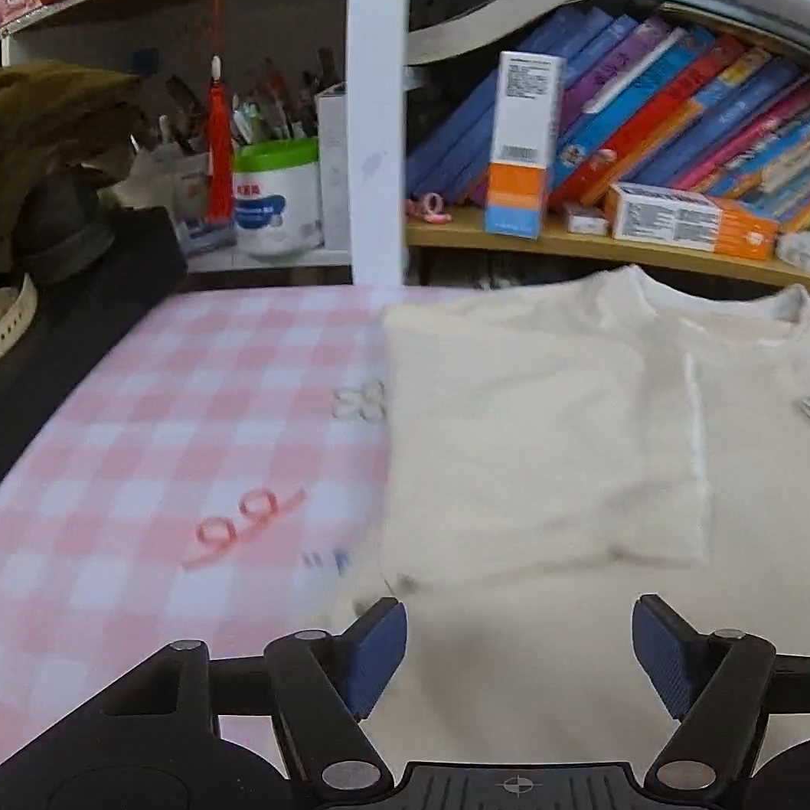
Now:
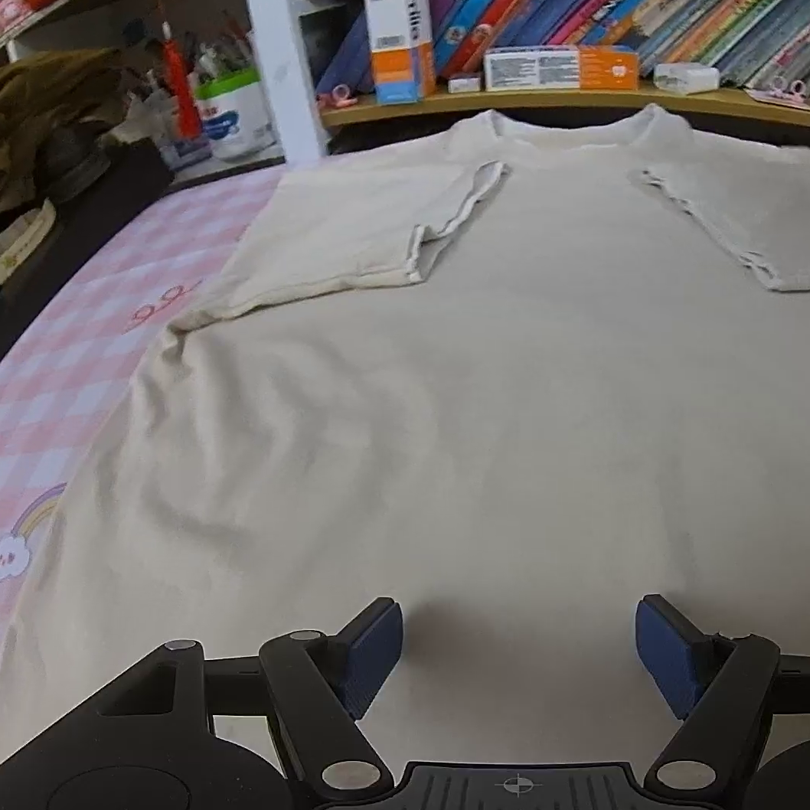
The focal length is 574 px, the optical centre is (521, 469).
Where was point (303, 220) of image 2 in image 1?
[449, 411]
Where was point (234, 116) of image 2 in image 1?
[280, 203]
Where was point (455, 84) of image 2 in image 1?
[577, 222]
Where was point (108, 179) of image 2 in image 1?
[112, 261]
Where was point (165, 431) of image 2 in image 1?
out of view
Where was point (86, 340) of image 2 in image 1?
[115, 557]
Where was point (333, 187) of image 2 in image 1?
[455, 349]
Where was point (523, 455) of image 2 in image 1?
out of view
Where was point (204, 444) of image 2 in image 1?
out of view
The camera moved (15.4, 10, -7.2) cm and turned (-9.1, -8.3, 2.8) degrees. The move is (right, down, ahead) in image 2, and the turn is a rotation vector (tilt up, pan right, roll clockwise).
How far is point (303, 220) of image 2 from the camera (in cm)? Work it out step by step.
In image 1: (449, 411)
Lens distortion: too large to triangulate
Estimated depth ~ 35.0 cm
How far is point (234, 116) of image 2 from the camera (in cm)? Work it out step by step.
In image 1: (280, 203)
Lens distortion: too large to triangulate
Estimated depth ~ 47.6 cm
